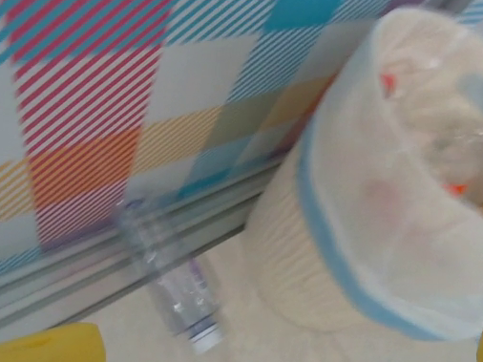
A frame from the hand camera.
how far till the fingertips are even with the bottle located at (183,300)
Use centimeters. Around 24.2 centimeters
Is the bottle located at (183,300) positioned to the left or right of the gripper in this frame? Left
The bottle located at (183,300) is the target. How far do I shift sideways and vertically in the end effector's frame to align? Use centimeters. Left by 11.0 centimeters, down by 19.6 centimeters
